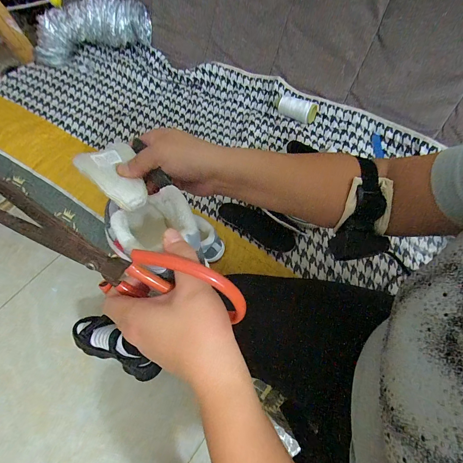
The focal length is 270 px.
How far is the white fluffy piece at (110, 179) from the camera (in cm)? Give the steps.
Opposite edges: (108, 145), (130, 211)
Real span ≈ 7.1 cm
Span in the image = sqrt((130 - 108)^2 + (211 - 145)^2) = 70 px
Depth = focal length * real span / span in the image = 270 * 7.1 / 70 = 27.4 cm
